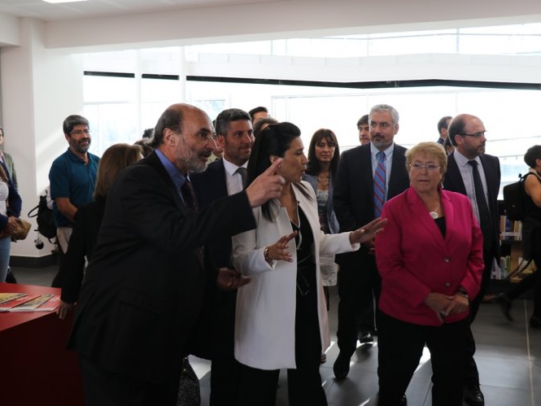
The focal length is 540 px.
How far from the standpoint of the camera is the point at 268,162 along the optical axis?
248cm

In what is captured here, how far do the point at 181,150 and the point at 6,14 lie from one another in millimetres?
6703

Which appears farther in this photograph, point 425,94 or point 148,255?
point 425,94

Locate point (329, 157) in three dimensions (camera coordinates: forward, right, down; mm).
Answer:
(4520, 492, -383)

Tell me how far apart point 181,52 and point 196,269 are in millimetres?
10385

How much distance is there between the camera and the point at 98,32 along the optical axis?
7.56m

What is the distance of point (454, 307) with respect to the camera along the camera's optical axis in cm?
266

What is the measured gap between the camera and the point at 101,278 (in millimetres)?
1962

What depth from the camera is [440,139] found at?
20.0 ft

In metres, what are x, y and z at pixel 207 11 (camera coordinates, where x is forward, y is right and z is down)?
(7.04, -0.83, -2.50)

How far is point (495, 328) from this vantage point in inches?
201

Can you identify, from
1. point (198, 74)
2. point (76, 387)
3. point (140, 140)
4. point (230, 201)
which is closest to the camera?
point (230, 201)

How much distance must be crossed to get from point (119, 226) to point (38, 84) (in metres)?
6.61

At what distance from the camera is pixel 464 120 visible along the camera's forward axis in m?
3.55

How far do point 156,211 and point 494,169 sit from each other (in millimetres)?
2727

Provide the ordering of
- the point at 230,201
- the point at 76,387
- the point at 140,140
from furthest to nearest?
1. the point at 140,140
2. the point at 76,387
3. the point at 230,201

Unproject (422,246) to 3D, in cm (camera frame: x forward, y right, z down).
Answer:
(267, 76, 22)

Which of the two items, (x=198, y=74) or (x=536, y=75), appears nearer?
(x=536, y=75)

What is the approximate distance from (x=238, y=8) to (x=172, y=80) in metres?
5.86

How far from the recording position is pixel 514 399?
3.52 metres

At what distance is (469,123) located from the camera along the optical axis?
139 inches

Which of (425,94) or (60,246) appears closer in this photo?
(60,246)

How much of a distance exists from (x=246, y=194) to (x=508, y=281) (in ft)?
18.4
